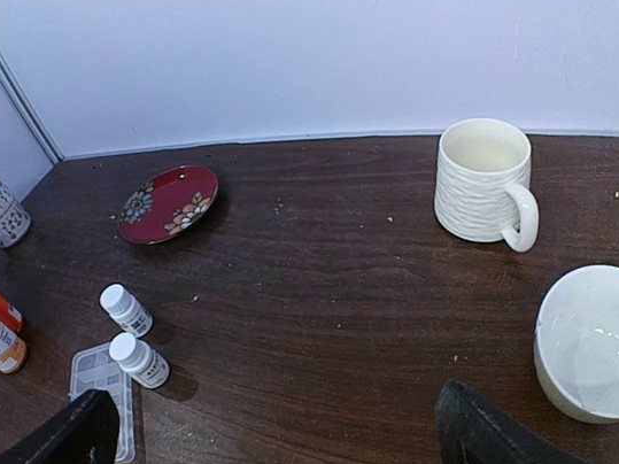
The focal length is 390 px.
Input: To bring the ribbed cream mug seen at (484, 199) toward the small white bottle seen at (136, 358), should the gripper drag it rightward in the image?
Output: No
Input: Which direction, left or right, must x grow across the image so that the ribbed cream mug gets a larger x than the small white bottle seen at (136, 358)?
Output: Right
